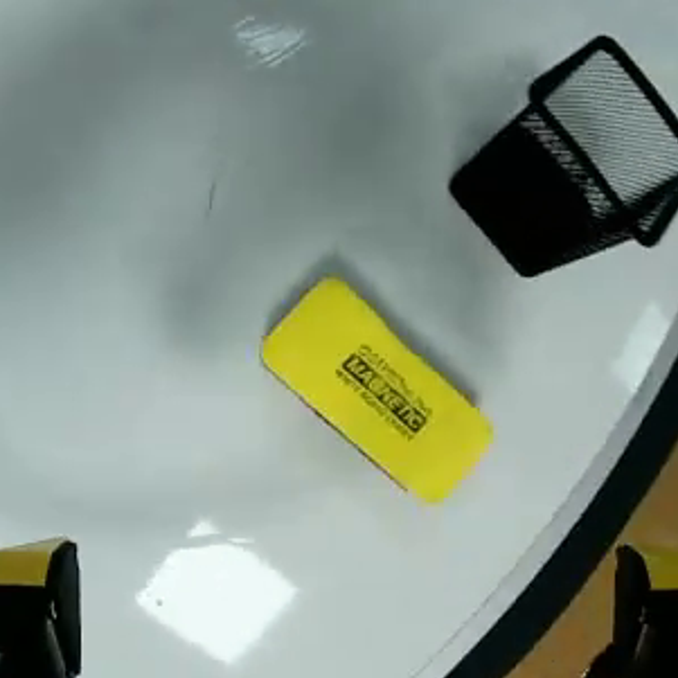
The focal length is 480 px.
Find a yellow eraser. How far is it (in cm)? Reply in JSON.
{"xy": [339, 357], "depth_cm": 20.3}
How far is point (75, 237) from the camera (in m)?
0.211
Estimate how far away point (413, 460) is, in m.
0.206
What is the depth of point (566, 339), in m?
0.253
